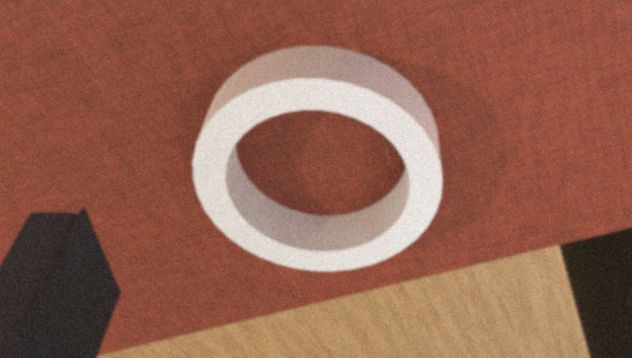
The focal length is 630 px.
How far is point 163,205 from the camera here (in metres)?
0.309

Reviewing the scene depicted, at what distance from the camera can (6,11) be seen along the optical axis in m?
0.252

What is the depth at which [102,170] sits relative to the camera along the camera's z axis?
0.978 feet

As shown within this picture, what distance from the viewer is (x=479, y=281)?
4.321ft

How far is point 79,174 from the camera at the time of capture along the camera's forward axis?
11.85 inches

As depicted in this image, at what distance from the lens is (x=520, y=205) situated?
29.1 cm

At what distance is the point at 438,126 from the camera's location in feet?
0.876

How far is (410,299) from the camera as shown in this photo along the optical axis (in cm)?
137.1
